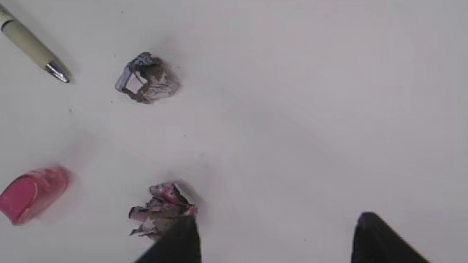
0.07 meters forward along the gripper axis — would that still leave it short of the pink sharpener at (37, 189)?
Yes.
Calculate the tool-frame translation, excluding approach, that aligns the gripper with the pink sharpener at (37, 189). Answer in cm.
It's 14.2 centimeters to the left and 6.4 centimeters down.
